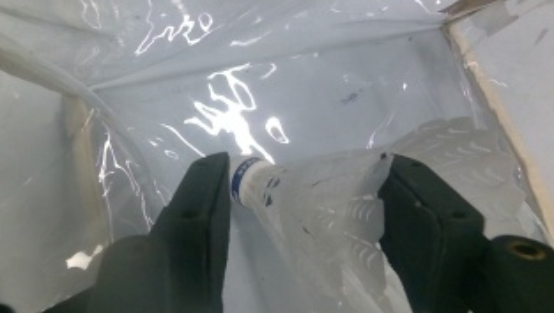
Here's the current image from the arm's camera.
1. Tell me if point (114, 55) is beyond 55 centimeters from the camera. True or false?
false
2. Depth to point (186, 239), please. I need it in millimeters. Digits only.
70
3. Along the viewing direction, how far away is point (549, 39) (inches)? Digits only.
10.6
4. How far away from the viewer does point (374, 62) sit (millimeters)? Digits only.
245
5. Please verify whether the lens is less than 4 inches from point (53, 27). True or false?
false
